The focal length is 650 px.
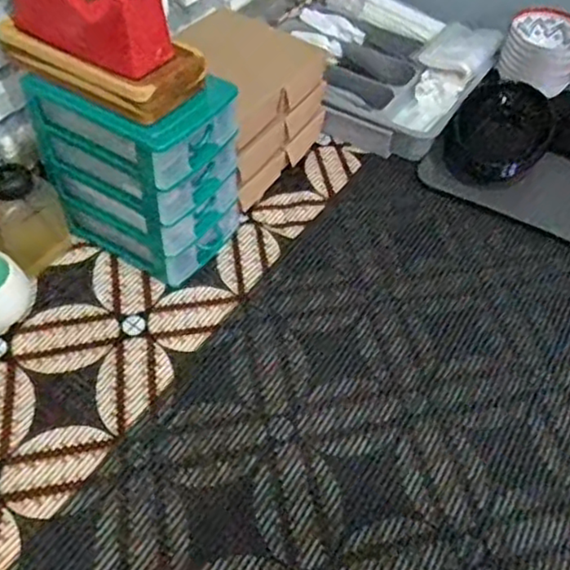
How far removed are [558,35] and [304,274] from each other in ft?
1.918

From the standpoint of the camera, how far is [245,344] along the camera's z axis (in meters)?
0.729

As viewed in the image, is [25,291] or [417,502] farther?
[25,291]

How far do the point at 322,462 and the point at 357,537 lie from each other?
0.077 metres

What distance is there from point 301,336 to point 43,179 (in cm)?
33.8

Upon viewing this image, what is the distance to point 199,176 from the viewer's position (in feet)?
2.322

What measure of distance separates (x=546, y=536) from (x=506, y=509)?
0.041 m

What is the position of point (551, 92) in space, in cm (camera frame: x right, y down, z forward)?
(41.7, -30.1, 98.3)

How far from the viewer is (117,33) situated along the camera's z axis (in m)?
0.605

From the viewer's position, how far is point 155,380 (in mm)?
700

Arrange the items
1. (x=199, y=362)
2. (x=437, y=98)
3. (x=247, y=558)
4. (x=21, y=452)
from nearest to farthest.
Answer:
(x=247, y=558), (x=21, y=452), (x=199, y=362), (x=437, y=98)

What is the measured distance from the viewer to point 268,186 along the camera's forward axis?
35.78 inches

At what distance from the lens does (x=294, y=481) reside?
62.9cm

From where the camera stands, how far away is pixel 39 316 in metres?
0.744

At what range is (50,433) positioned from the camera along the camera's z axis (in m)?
0.658

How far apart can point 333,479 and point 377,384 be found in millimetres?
120

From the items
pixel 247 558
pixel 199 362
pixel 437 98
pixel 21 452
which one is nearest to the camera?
pixel 247 558

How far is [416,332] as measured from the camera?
0.744 meters

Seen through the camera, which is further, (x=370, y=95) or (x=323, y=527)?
(x=370, y=95)

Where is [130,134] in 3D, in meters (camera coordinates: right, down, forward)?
(-0.148, -0.146, 0.637)

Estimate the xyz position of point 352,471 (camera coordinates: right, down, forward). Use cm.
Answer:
(6.7, 18.1, 63.2)

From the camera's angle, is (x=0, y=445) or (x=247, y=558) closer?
(x=247, y=558)

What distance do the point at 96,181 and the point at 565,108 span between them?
26.84 inches
